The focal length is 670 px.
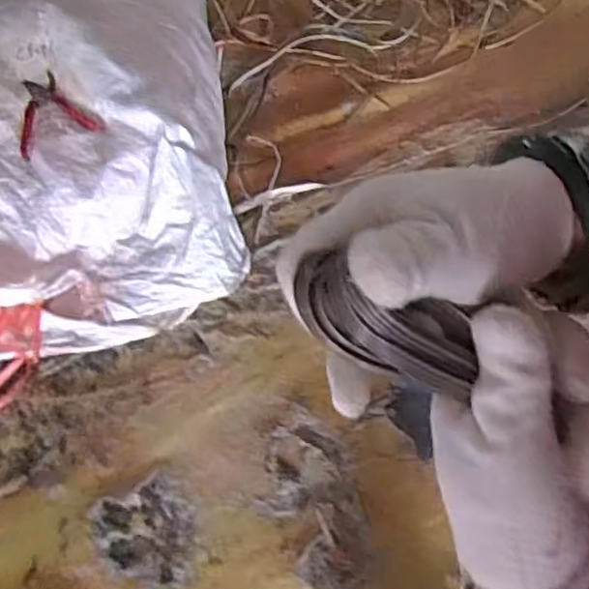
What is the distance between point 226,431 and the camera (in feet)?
3.939

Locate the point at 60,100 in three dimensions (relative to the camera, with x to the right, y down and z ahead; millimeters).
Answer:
(-461, -387, 1348)

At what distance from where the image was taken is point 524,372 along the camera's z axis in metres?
0.221

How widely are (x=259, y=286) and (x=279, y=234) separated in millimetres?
119

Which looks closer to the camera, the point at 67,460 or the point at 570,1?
the point at 67,460

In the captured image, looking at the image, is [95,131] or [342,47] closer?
[95,131]

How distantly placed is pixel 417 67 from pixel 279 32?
333 millimetres

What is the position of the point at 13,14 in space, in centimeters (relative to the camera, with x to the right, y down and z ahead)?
(-56.3, -56.4, 136.4)

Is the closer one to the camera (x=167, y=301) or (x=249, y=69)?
(x=167, y=301)

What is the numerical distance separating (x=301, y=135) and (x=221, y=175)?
0.240m

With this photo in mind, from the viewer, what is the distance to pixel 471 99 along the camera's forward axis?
1.429 metres

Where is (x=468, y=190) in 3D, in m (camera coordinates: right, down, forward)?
(0.063, -0.038, 0.237)

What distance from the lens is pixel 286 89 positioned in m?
1.477

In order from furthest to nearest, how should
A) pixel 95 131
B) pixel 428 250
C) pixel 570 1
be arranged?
pixel 570 1 → pixel 95 131 → pixel 428 250

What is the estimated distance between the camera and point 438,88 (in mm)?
1443

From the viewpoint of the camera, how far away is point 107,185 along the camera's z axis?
127.8 centimetres

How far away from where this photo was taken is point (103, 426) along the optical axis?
123.3cm

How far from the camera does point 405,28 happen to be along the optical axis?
151.1 centimetres

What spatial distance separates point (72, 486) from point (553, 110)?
3.918 ft

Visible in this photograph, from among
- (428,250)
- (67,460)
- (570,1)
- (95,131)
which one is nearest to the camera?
(428,250)

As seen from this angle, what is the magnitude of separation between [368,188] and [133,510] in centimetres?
103.6

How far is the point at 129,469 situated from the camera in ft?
3.908

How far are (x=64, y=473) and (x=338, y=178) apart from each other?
0.735 meters
